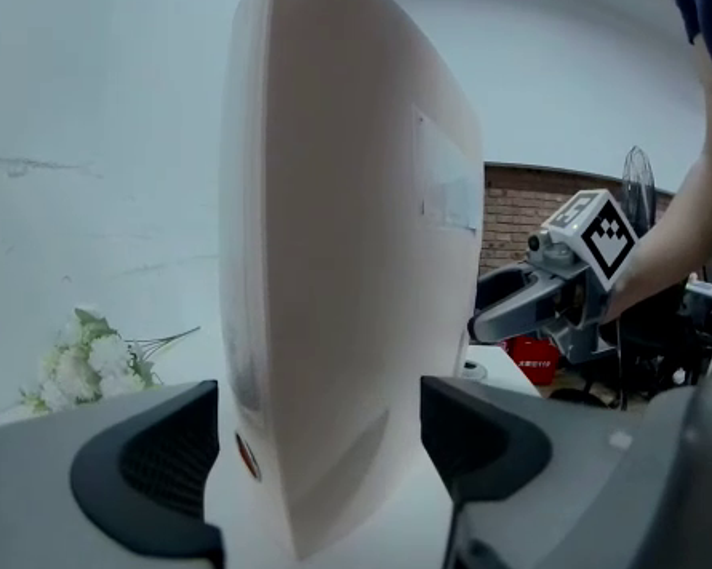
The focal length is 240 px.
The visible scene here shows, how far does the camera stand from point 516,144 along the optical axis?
1319 mm

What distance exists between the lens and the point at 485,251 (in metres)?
1.616

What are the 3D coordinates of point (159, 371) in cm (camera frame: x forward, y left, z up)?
(27.1, 27.5, -13.1)

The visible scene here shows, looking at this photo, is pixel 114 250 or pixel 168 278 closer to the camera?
pixel 114 250

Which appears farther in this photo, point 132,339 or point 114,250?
point 132,339

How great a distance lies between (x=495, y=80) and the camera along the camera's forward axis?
1.225m

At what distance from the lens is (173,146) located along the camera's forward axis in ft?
1.110

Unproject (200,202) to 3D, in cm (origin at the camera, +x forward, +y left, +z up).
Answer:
(43.4, 33.0, 17.4)

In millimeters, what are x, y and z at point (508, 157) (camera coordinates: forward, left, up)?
(1348, -1022, 814)

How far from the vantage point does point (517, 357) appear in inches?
68.86

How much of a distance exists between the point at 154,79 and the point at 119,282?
0.369m

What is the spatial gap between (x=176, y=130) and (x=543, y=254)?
2.025 ft

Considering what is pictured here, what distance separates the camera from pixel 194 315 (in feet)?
1.448

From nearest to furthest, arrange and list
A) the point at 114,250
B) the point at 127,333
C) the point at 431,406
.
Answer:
the point at 431,406 < the point at 114,250 < the point at 127,333

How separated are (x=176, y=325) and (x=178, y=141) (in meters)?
0.365

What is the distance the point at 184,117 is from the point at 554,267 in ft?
2.112

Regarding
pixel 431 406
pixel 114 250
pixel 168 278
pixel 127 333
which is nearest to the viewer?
pixel 431 406

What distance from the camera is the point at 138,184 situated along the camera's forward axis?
0.925 feet

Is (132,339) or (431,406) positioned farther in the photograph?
(132,339)

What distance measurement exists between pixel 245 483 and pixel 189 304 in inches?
15.05

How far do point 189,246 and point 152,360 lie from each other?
235 mm

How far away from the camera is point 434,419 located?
79 mm

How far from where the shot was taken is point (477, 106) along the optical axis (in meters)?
1.293
